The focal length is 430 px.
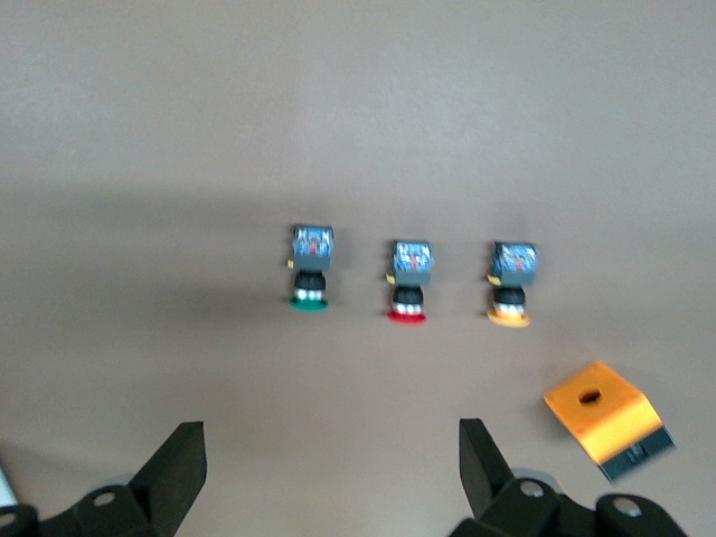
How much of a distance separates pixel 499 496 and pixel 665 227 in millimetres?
426

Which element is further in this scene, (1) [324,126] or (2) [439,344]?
(2) [439,344]

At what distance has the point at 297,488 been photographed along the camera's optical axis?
1.573 feet

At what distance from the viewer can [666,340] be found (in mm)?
454

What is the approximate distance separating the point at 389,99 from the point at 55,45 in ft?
0.936

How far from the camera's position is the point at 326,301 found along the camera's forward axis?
1.394 feet

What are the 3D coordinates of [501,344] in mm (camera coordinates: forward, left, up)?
(446, -146, -76)

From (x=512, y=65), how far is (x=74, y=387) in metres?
0.524

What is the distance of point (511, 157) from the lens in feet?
1.310

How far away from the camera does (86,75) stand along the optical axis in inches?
14.44

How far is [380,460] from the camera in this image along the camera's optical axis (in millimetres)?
475

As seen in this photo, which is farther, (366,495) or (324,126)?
(366,495)

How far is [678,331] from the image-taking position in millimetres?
452

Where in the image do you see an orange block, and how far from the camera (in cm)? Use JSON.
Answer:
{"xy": [608, 416], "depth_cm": 39.3}

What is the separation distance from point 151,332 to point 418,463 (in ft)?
1.037

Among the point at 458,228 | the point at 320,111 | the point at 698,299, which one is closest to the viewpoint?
the point at 320,111

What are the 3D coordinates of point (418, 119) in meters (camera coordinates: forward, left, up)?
(0.387, -0.052, 0.136)

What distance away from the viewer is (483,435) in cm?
13.4
